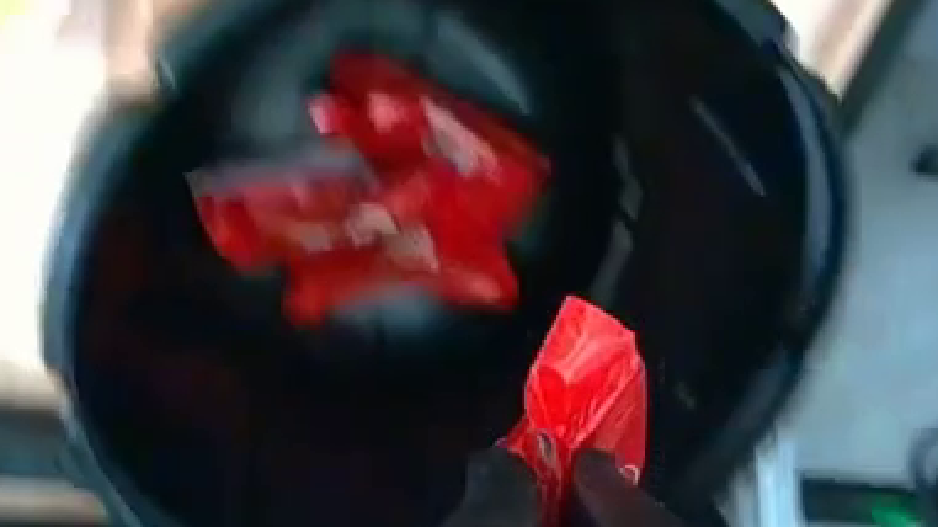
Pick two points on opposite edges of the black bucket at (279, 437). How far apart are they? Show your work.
Real span ~ 16.7 cm
Edge pixels: (44, 318), (843, 170)
Apparent span = sqrt((843 - 44)**2 + (318 - 170)**2) = 813 px
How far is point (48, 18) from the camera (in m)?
0.230
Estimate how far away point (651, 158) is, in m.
0.251
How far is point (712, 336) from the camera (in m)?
0.232
